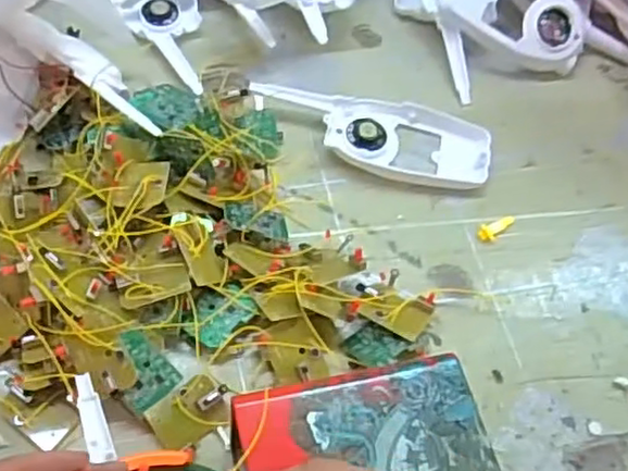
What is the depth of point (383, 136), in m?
0.48
